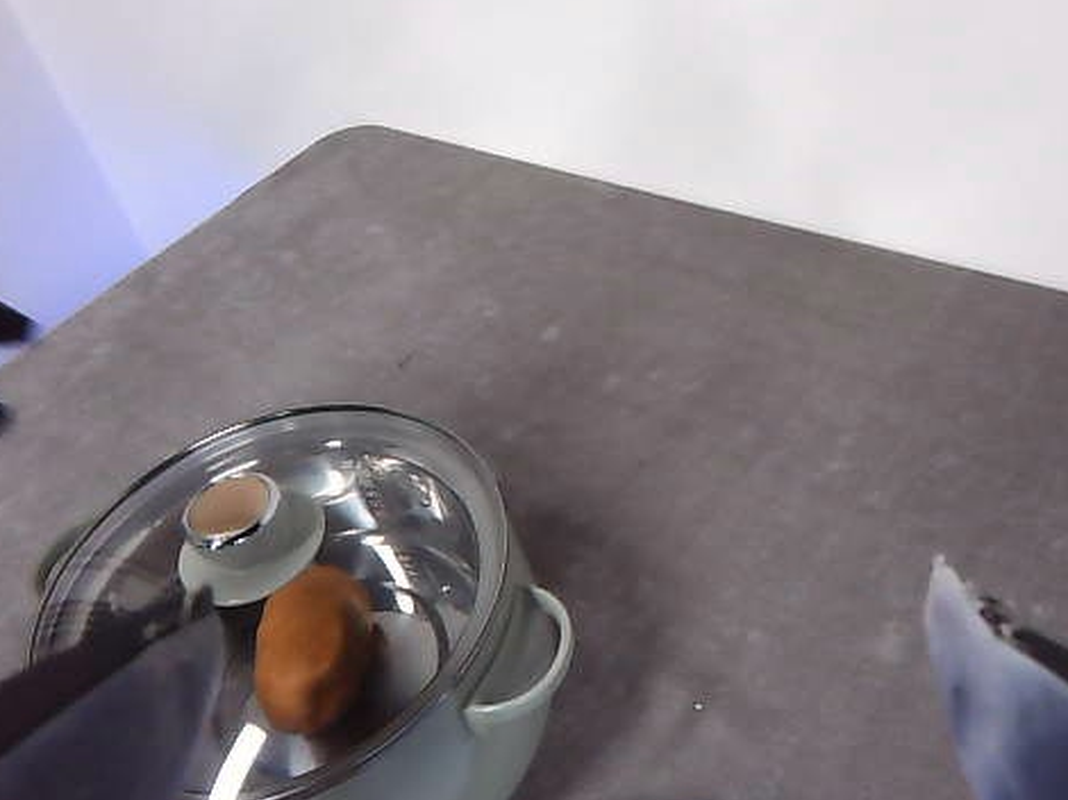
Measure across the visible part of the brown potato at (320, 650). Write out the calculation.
Real size ≈ 5.8 cm
Endpoints: (257, 650), (371, 650)
Apparent size = 371 − 257 = 114 px
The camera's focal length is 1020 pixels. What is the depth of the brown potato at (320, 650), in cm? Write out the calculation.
Depth = focal length × real size ÷ apparent size = 1020 × 5.8 ÷ 114 = 51.9 cm
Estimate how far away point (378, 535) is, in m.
0.608
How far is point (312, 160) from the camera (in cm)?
107.4
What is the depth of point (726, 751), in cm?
55.5
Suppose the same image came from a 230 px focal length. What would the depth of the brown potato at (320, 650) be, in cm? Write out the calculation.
Depth = focal length × real size ÷ apparent size = 230 × 5.8 ÷ 114 = 11.7 cm
